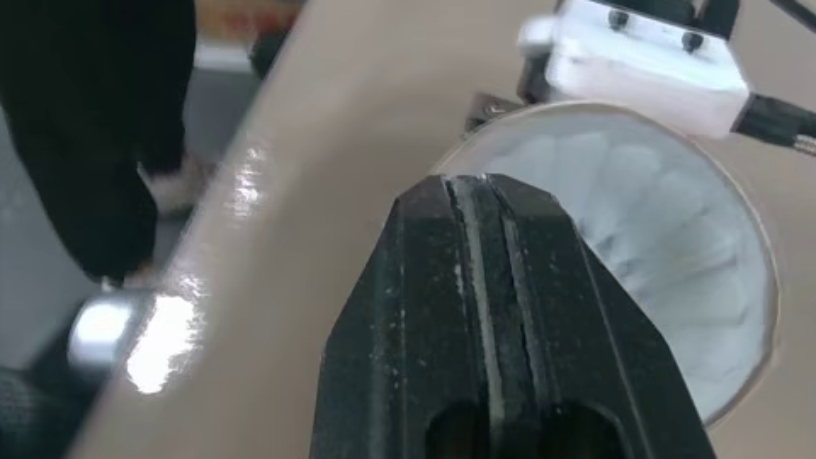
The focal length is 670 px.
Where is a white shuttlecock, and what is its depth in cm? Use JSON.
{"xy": [650, 201], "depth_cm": 14.4}
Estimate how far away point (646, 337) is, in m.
0.064
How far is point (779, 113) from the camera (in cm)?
18.0
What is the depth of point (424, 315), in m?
0.062
